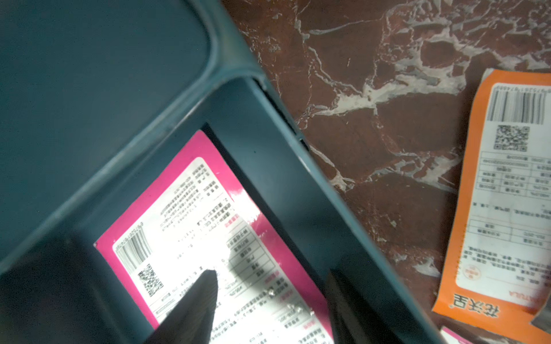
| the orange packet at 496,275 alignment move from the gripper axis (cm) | right by 15.6, down by 3.4 |
